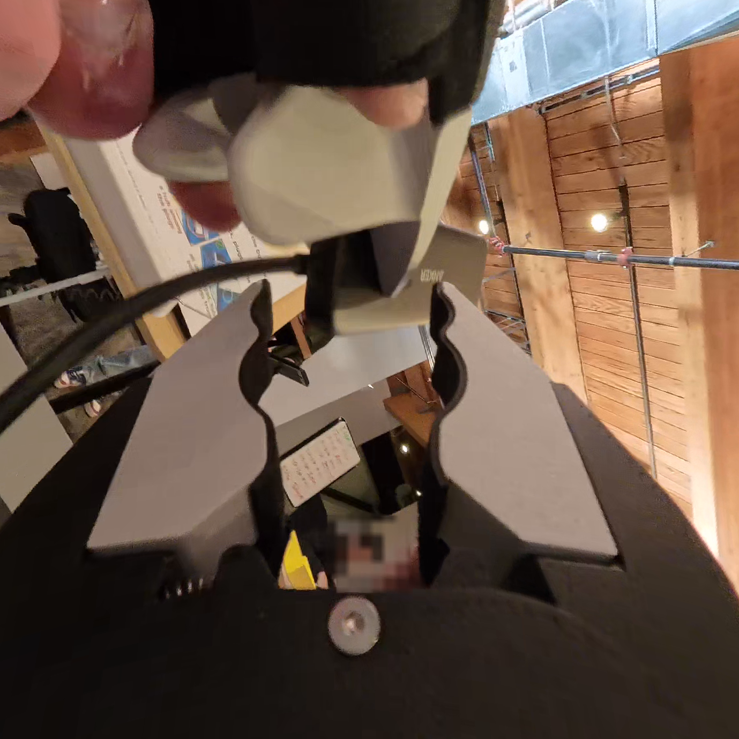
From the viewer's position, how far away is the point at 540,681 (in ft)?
0.163

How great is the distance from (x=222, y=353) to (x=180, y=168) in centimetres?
4.3

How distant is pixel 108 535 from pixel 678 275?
8.955ft

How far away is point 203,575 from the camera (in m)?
0.068

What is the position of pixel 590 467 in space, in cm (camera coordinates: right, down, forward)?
(3.7, 1.6, 7.7)

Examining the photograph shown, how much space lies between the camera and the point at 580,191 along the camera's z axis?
2969mm

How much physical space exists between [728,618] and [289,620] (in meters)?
0.055

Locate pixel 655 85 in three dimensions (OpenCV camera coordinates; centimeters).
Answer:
(152.6, -153.4, 224.5)

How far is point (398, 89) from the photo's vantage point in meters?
0.070

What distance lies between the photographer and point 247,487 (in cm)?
7.0

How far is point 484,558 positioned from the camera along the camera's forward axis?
0.231 ft

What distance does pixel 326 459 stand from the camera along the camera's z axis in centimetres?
170.5

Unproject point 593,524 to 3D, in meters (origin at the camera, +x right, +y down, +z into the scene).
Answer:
(0.033, 0.023, 0.069)

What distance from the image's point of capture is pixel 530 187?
305.5 centimetres

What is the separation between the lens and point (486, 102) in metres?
2.198
